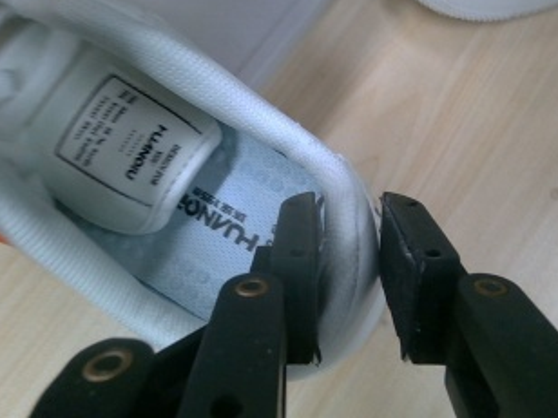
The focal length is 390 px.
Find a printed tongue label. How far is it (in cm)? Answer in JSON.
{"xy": [129, 142], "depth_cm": 12.1}
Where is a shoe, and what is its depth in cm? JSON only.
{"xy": [479, 2], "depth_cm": 21.4}
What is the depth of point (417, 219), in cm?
8.2
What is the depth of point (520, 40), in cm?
21.3
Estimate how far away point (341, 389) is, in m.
0.19
